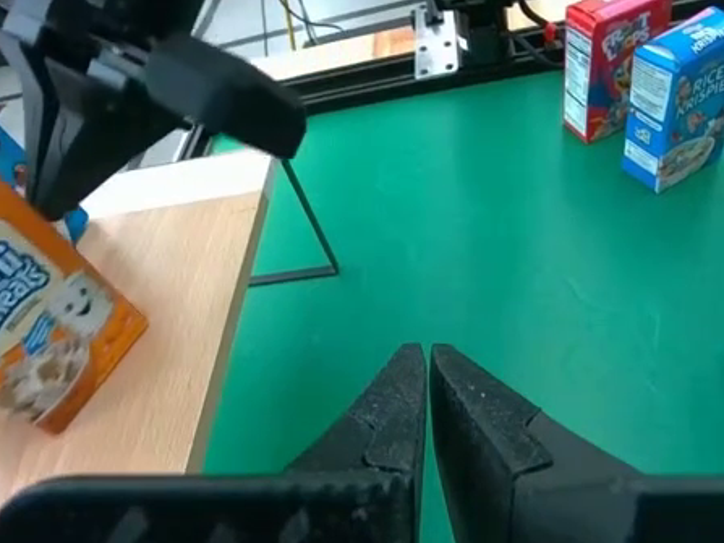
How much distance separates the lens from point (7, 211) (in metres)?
0.212

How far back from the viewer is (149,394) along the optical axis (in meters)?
0.263

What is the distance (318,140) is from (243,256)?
13.56 inches

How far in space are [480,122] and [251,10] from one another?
9.834ft

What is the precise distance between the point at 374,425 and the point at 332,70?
26.44 inches

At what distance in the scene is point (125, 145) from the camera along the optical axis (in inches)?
9.62

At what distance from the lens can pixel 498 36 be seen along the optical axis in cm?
57.6

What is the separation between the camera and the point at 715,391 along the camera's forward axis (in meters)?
0.327

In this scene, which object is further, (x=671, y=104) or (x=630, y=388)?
(x=671, y=104)

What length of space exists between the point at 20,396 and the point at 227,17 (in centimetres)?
337.1

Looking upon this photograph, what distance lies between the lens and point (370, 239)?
496mm

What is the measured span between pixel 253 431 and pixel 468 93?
1.426 ft

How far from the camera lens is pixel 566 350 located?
373 millimetres

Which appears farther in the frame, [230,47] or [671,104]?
[230,47]

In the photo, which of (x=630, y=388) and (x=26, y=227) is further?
(x=630, y=388)

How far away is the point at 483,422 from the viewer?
70 millimetres

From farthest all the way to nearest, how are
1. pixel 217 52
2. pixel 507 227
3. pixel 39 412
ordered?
pixel 507 227 → pixel 39 412 → pixel 217 52

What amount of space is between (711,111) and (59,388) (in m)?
0.477

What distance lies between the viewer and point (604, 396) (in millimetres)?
345

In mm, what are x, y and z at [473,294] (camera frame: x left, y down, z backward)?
(-91, 19, -425)

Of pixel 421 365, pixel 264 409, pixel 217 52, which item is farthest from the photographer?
pixel 264 409

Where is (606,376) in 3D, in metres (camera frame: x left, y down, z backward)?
(-0.168, 0.072, -0.353)

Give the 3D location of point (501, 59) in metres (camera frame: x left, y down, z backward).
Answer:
(-0.159, -0.242, -0.593)
